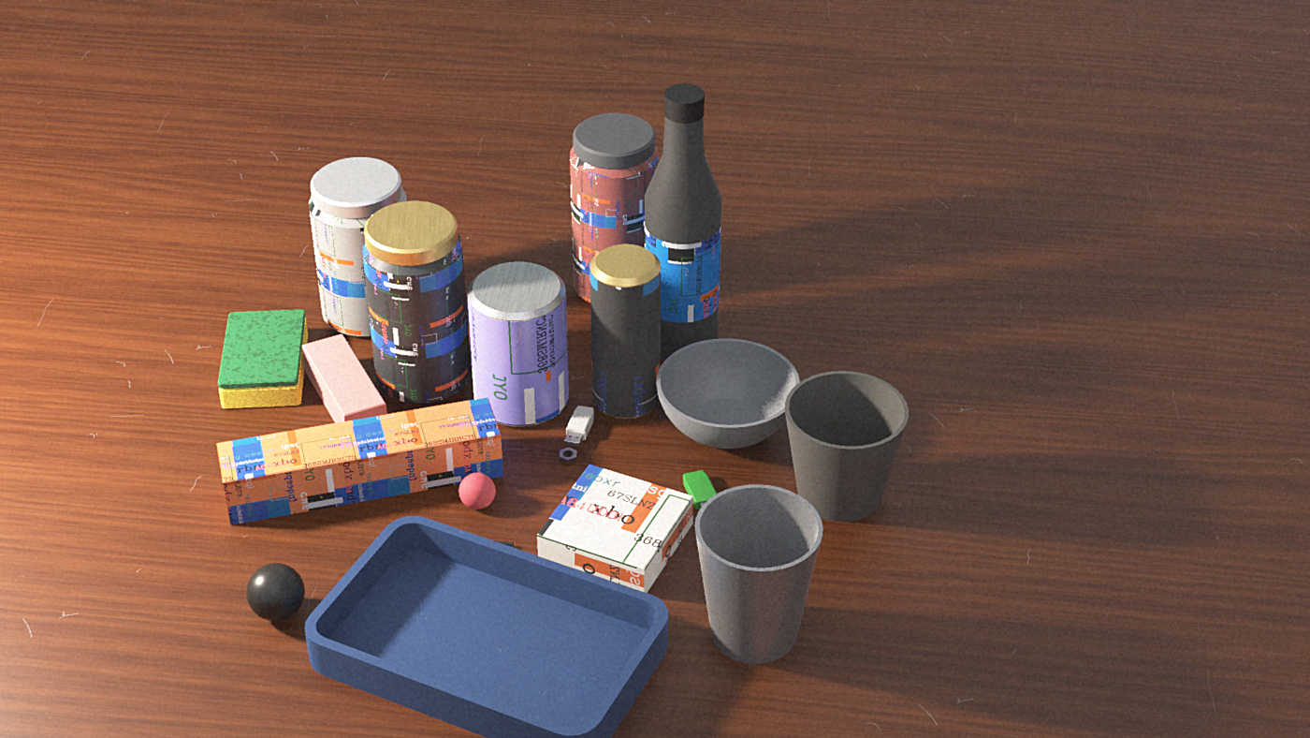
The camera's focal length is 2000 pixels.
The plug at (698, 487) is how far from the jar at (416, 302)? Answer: 0.8 ft
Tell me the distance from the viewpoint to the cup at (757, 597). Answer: 4.3 ft
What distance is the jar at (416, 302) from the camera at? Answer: 4.9 ft
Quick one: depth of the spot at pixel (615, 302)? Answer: 4.9 ft
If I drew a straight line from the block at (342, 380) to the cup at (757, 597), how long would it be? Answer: 1.4 ft
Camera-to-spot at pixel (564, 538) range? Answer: 4.6 ft
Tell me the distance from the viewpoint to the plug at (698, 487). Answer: 4.9 ft
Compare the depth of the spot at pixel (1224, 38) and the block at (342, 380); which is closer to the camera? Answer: The block at (342, 380)
